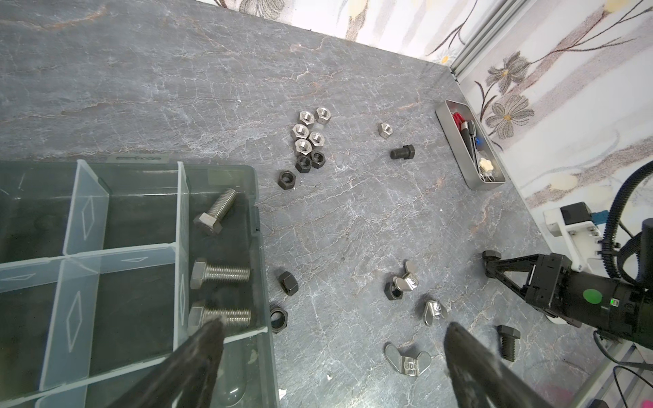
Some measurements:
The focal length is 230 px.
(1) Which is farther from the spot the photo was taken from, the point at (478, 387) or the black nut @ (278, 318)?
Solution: The black nut @ (278, 318), I'd say.
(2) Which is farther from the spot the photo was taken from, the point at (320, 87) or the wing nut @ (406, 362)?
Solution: The point at (320, 87), I'd say.
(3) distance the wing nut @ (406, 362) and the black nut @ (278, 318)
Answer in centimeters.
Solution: Close to 15.2 centimeters.
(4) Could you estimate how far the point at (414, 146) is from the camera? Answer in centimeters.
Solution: Depth: 44.8 centimeters.
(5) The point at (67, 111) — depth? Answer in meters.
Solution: Close to 0.237 meters.
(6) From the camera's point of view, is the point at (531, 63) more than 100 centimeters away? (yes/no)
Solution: No
